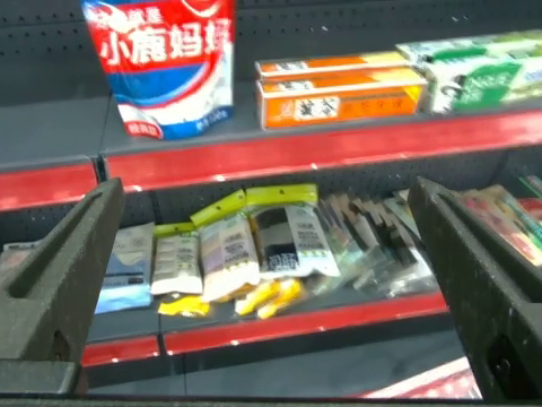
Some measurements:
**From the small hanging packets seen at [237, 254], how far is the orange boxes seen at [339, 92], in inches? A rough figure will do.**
16 in

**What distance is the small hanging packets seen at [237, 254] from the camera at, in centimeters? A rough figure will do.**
73 cm

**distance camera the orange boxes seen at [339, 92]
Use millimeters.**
412 mm

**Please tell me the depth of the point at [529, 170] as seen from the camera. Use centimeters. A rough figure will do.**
110 cm

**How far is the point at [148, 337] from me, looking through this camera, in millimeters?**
678 mm

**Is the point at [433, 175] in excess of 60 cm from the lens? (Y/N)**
Y

